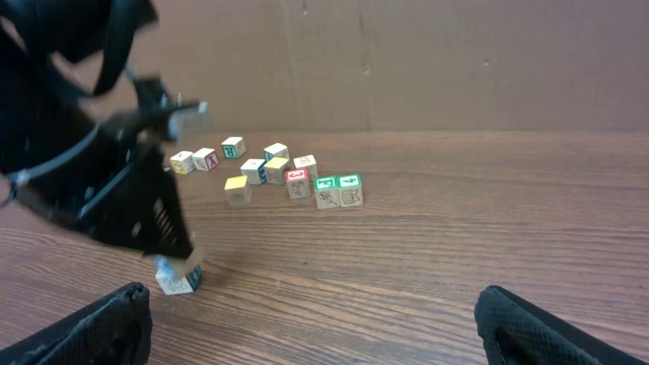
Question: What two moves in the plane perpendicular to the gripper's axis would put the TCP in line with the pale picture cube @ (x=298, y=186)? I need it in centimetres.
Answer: 3.4 centimetres to the left, then 12.5 centimetres down

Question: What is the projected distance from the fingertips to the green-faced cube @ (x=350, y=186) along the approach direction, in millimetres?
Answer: about 307 millimetres

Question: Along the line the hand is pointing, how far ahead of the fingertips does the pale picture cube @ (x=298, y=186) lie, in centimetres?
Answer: about 34.2 centimetres

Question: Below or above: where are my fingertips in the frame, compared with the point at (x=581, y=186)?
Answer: below

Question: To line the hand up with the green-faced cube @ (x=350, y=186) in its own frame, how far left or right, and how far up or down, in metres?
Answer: 0.034 metres to the right, then 0.108 metres down

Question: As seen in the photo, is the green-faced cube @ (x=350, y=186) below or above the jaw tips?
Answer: above

